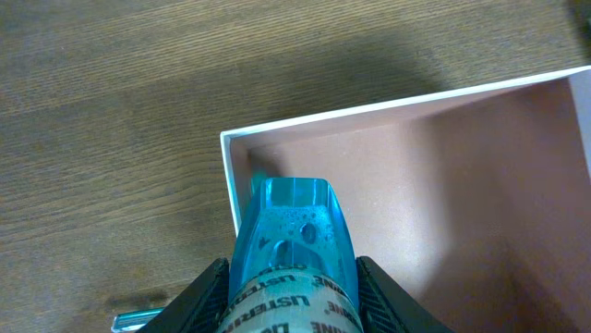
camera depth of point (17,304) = 0.233 m
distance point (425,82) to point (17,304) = 0.370 m
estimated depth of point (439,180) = 0.244 m
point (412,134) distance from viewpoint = 0.244 m
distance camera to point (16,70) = 0.239 m
